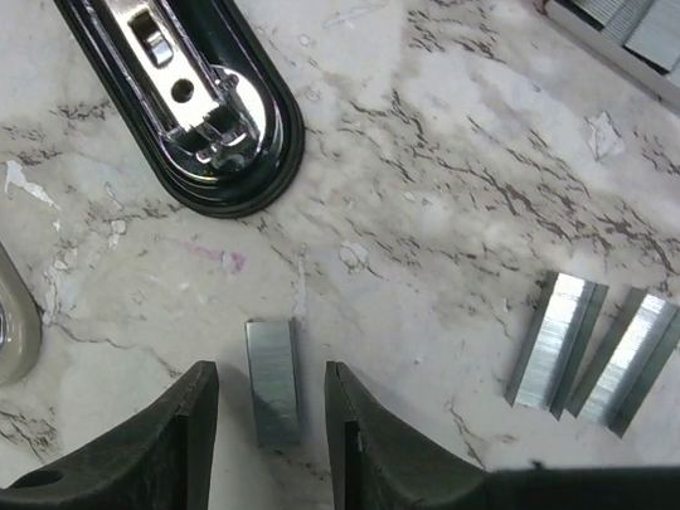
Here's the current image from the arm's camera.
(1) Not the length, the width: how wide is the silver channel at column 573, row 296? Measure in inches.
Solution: 0.6
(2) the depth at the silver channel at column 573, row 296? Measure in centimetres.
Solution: 13.8
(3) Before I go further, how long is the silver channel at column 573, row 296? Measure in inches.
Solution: 1.4
